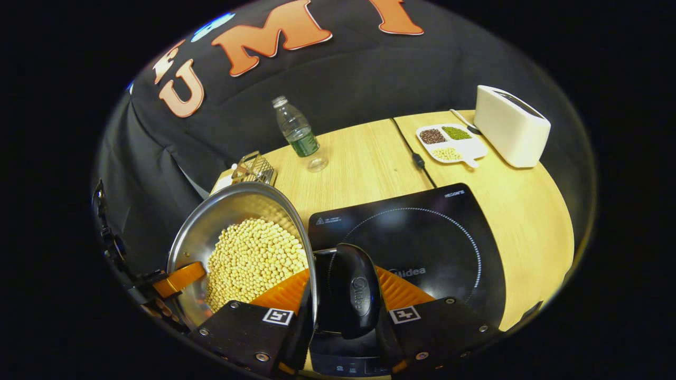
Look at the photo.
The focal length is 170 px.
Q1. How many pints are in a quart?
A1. Two pints

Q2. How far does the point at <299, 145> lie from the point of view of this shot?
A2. ~342 mm

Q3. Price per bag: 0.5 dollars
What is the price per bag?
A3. The price per bag is 0.5 dollars.

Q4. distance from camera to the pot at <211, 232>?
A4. ~217 mm

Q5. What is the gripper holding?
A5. It is gripping the black handle of a metal pot.

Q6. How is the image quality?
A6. It is a fairly clear fisheye view with heavy distortion and black edges around it.

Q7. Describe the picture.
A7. A gripper holds a metal pot full of pale yellow beans by a wooden table with a black cooktop, a plastic bottle, a divided tray and a white appliance.

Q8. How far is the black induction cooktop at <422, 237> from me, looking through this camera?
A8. ~204 mm

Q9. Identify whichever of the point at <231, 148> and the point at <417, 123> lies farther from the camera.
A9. the point at <231, 148>

